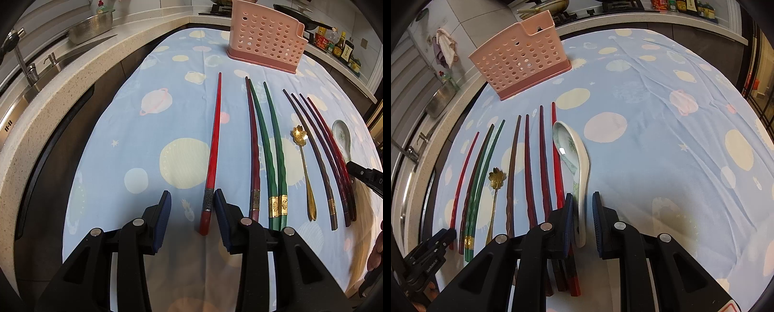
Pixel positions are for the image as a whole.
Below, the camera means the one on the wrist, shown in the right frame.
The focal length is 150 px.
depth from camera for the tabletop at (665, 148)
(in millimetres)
126
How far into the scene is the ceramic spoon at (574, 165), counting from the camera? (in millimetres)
142
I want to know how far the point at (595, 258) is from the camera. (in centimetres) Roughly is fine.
10
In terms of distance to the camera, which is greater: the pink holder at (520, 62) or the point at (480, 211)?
pink holder at (520, 62)
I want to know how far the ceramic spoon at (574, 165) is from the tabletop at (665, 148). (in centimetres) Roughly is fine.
9
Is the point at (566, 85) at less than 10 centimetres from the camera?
no
